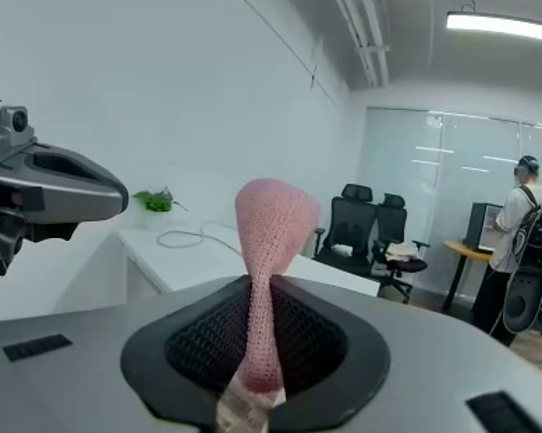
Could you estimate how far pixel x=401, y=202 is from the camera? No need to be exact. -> Approx. 96 inches
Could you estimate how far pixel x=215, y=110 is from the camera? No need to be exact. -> Approx. 40 inches
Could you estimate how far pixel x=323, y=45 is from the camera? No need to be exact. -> Approx. 70 inches
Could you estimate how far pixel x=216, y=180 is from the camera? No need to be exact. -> Approx. 46 inches
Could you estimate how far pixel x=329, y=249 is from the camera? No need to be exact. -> Approx. 89 inches
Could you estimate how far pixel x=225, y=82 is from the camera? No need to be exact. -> Approx. 39 inches
